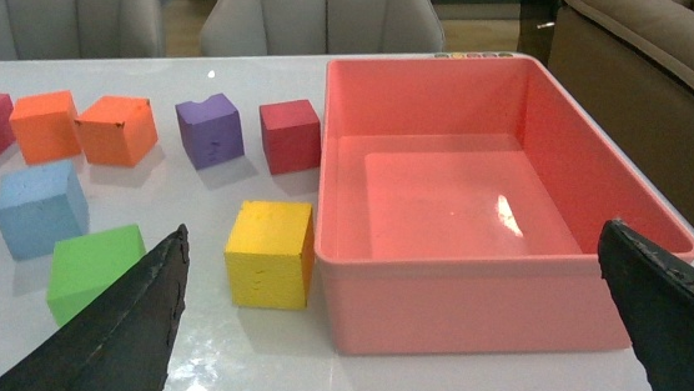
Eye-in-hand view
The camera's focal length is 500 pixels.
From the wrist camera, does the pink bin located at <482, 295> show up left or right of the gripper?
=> Right.
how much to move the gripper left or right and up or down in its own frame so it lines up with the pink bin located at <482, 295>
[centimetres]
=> Right 9.0 centimetres, then down 19.2 centimetres.
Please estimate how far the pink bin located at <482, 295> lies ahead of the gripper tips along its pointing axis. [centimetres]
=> 15.3 centimetres.
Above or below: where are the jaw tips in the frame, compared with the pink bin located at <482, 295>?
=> Above.
